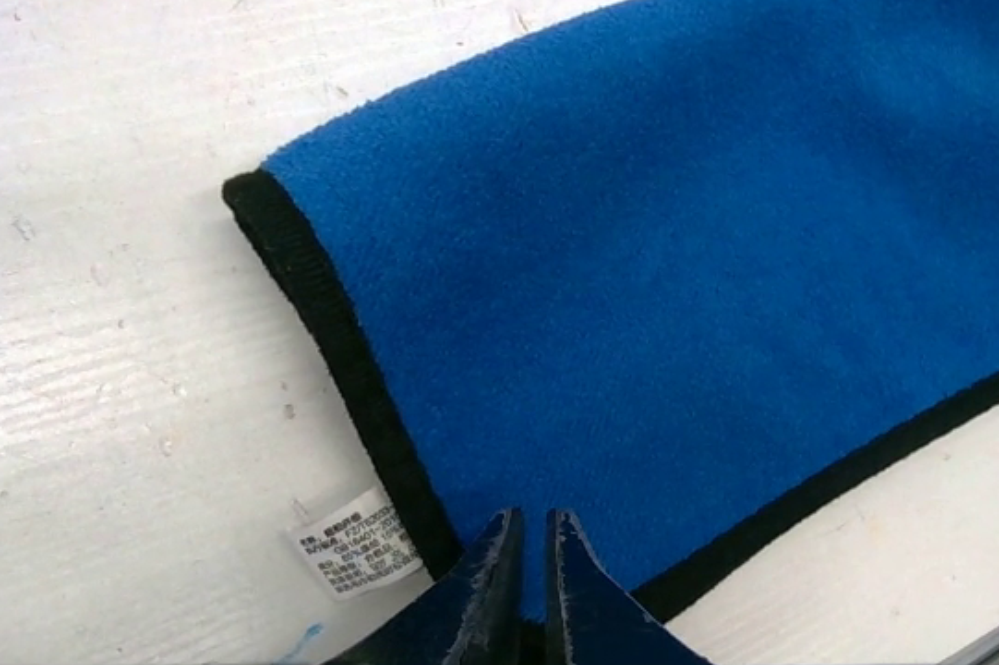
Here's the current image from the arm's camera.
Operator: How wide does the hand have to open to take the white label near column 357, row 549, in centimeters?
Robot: About 2.1 centimeters.
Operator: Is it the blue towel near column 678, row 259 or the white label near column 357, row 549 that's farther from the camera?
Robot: The blue towel, by depth.
